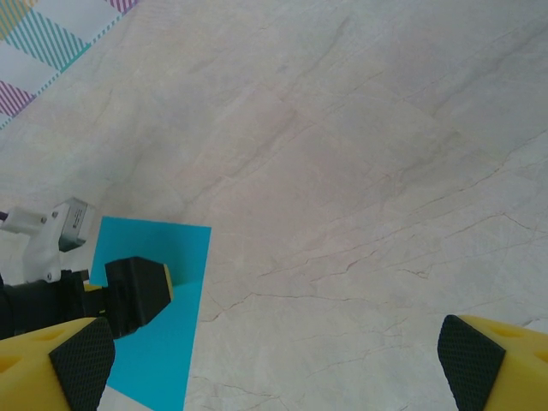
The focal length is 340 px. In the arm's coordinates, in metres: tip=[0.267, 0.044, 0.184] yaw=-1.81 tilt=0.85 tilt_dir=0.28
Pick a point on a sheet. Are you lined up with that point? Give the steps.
Sheet: pixel (158, 343)
Spot straight below the gripper: (395, 307)
Error right in the image: about -0.240 m
Error up in the image: about -0.040 m
Image right, in the arm's axes = (cos(yaw), sin(yaw)) = (cos(-1.81), sin(-1.81)) = (-0.237, -0.972)
Image up, in the arm's axes = (-sin(yaw), cos(yaw)) = (0.972, -0.237)
Move = error right * image right + error up * image up = -0.240 * (-0.237, -0.972) + (-0.040) * (0.972, -0.237) = (0.018, 0.243) m
Goal = tip + move = (0.267, 0.044) + (0.018, 0.243) = (0.285, 0.287) m
Distance to move = sqrt(0.018^2 + 0.243^2) = 0.244 m
Lined up (within 0.02 m)? 0.244 >= 0.02, so no
